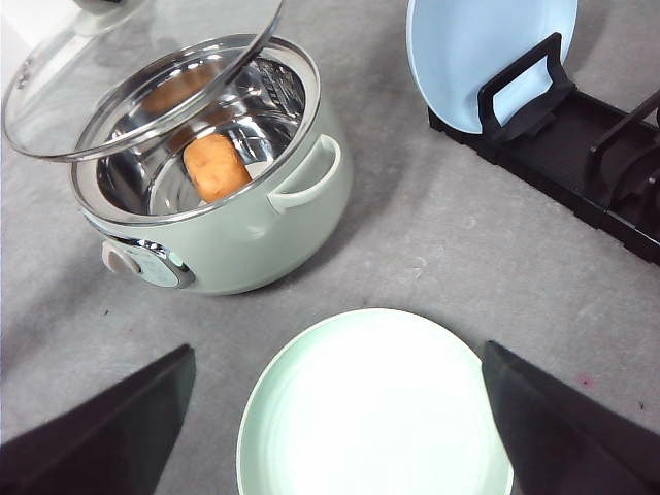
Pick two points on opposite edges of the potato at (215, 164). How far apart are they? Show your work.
True span ≈ 5.1 cm
Edges: (190, 179), (237, 153)
Apparent span = √((237 − 190)² + (179 − 153)²) = 54 px
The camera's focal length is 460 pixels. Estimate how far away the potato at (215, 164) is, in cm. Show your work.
Distance from the camera = focal length × true span ÷ apparent span = 460 × 5.1 ÷ 54 = 43.4 cm
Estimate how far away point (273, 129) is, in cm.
49.4
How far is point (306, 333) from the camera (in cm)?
39.4
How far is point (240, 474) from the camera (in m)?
0.34
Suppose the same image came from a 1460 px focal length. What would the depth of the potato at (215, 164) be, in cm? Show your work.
Distance from the camera = focal length × true span ÷ apparent span = 1460 × 5.1 ÷ 54 = 137.9 cm
